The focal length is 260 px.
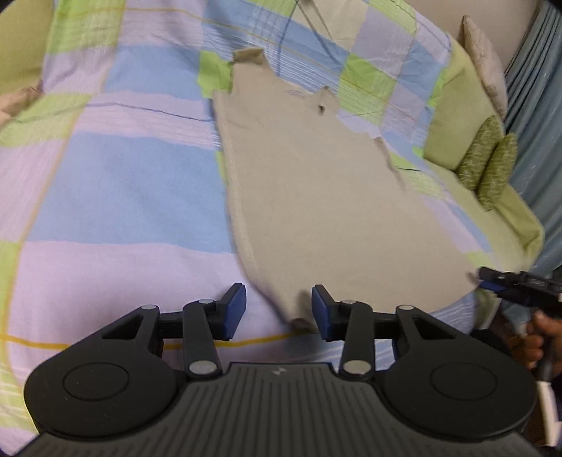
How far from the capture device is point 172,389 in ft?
0.165

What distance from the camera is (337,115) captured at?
546mm

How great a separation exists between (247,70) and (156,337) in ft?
1.560

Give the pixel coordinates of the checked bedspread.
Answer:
(123, 183)

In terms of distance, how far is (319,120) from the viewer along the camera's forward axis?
1.544ft

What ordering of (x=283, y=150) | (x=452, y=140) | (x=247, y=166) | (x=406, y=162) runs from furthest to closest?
(x=452, y=140)
(x=406, y=162)
(x=283, y=150)
(x=247, y=166)

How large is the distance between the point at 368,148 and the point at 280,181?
10.90 inches

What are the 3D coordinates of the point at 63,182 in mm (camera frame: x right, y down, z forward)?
(-190, -40, 168)

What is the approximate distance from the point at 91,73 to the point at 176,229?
364mm

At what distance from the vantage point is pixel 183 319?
3.36 inches

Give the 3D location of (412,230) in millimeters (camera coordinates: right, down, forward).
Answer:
(180, 1, 337)

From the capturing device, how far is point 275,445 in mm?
38

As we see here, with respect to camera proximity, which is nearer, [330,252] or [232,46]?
[330,252]

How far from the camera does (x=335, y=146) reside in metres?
0.417

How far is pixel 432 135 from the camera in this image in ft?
2.515

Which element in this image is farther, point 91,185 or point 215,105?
point 215,105

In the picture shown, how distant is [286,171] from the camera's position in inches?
12.09

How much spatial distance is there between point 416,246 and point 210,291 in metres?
0.264
